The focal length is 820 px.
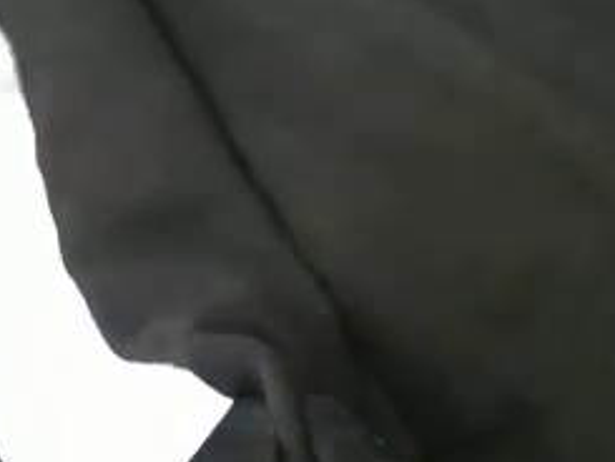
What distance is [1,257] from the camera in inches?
9.29

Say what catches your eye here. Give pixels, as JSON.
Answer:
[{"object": "towel", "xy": [252, 370]}]

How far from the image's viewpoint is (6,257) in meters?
0.234

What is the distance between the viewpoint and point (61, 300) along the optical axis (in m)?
0.209

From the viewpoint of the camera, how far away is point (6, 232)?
23.3cm

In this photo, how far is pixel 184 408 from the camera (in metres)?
0.170

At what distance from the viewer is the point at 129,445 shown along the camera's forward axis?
7.43 inches

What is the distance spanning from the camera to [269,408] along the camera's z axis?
0.099 metres

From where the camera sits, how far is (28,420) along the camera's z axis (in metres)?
0.232

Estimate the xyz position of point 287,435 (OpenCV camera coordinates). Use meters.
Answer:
(-0.002, 0.023, 0.092)
